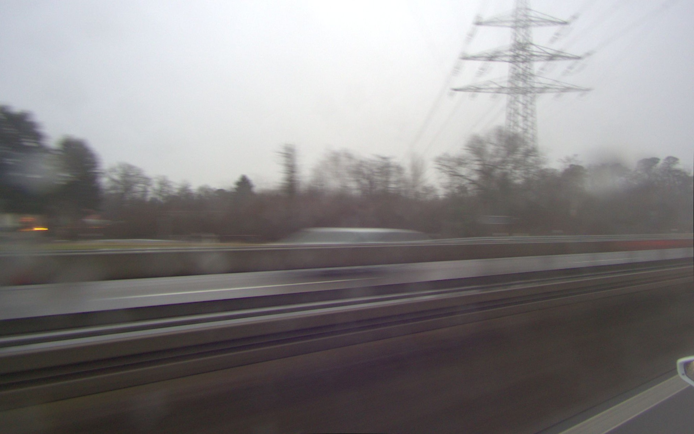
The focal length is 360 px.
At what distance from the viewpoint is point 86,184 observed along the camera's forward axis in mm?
68512

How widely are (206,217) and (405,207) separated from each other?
29141mm

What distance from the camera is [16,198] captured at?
174 feet

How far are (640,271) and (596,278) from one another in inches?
57.4

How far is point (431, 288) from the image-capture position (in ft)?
14.4

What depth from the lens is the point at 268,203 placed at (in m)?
47.9

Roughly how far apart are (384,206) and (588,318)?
141 feet

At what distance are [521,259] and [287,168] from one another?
169 feet

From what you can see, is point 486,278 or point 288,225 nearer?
point 486,278

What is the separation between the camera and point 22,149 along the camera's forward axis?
5479cm

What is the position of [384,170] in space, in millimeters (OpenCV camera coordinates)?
(5379, -7149, 54386)

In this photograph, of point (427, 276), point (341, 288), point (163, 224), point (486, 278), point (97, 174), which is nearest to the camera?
point (341, 288)

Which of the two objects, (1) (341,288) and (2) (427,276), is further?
(2) (427,276)

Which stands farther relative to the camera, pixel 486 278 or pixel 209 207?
pixel 209 207

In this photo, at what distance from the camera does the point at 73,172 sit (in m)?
68.1

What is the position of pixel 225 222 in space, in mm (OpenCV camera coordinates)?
(-17149, 391, 48959)

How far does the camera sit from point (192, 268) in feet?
8.54

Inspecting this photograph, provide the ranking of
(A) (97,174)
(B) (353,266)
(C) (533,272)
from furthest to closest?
(A) (97,174) > (C) (533,272) > (B) (353,266)

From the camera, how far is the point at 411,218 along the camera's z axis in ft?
153

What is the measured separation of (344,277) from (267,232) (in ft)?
147

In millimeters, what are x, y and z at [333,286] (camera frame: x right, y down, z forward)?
(-176, 706, 3890)

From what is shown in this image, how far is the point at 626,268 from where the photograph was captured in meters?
6.87

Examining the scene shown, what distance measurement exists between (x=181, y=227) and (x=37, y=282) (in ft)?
181
